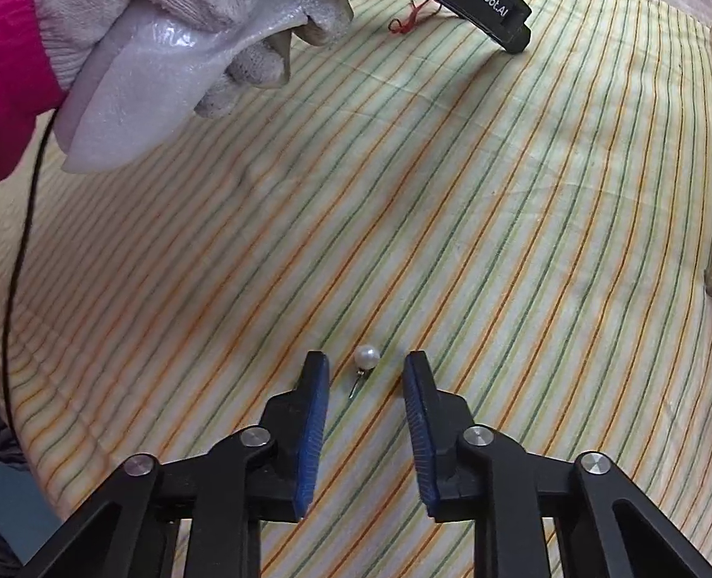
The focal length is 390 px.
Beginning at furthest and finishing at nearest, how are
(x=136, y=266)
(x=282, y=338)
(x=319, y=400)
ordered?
(x=136, y=266) → (x=282, y=338) → (x=319, y=400)

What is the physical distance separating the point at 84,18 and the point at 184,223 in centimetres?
9.8

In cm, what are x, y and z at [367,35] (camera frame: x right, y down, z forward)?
(0.5, -13.8, 18.1)

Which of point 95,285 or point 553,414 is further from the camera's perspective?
point 95,285

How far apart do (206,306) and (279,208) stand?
0.160ft

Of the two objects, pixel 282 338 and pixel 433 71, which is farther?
pixel 433 71

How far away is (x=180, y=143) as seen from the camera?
17.5 cm

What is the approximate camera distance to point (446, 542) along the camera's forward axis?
0.105 m

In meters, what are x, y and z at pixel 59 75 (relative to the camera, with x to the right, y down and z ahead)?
(-0.108, -0.074, 0.093)

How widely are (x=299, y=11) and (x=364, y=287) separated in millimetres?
101

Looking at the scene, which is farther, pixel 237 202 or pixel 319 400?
pixel 237 202

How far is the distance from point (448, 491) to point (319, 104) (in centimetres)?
16.5

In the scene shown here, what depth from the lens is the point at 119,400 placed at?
0.136m

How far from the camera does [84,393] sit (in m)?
0.139

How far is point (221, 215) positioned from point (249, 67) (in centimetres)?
6.3

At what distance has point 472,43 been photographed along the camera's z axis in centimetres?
17.0

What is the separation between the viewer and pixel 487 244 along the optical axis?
5.32 inches

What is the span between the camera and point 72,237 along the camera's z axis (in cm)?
16.8

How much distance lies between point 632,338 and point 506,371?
5.2 centimetres

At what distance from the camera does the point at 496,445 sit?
0.070 meters

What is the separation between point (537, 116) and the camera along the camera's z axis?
0.149 meters

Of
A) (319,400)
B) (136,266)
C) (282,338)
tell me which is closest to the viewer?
(319,400)

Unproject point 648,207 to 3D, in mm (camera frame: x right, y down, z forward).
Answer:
(124, -32, 128)
